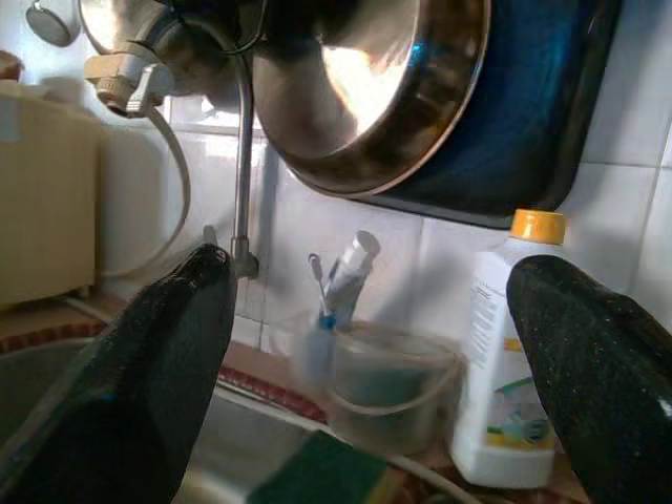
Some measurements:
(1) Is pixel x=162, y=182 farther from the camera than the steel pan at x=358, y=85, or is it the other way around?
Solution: pixel x=162, y=182
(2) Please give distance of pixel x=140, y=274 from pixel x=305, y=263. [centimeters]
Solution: 29.3
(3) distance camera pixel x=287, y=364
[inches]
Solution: 20.4
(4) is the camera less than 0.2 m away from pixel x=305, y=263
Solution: no
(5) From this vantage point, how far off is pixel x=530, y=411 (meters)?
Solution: 0.332
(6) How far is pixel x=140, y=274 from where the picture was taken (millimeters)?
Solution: 643
